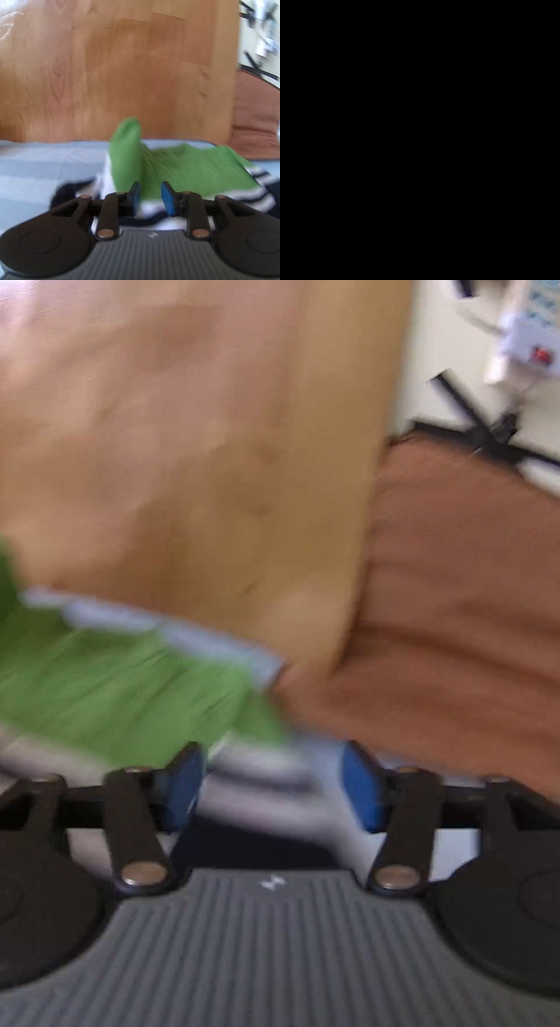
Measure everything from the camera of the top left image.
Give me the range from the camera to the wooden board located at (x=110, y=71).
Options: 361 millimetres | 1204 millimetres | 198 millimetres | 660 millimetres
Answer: 361 millimetres
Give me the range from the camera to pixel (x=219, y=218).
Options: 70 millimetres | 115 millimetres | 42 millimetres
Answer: 70 millimetres
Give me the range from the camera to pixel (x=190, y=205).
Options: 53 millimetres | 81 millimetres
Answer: 81 millimetres
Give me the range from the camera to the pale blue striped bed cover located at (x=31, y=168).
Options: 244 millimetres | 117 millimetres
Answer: 244 millimetres
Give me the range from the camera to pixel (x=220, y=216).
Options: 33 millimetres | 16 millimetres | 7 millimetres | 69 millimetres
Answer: 69 millimetres
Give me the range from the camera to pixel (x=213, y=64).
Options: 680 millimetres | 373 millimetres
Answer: 373 millimetres
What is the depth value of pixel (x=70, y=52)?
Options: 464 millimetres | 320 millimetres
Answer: 320 millimetres
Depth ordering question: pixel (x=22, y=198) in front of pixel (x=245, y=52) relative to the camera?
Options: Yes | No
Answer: Yes
